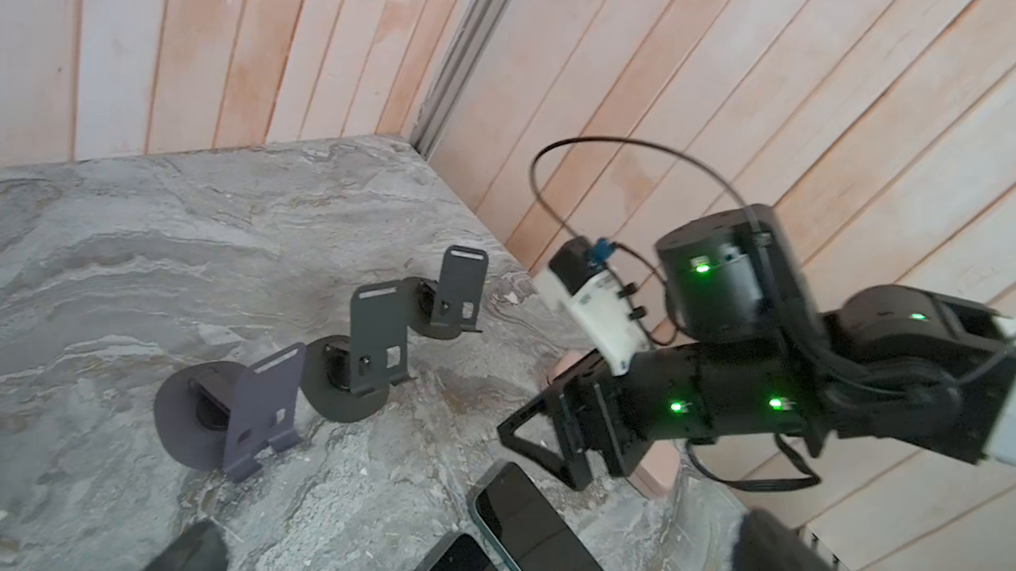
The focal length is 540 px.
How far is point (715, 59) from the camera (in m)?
0.65
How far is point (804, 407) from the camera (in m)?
0.30
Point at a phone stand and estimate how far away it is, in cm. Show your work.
Pixel: (197, 413)
Edges: (159, 435), (294, 407)
Size in pixels = √((294 − 159)² + (435 − 407)²) = 138 px
Physical size ≈ 9.5 cm
Distance from the camera = focal length × physical size ÷ size in pixels = 540 × 9.5 ÷ 138 = 37.2 cm
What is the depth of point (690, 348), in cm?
35.7
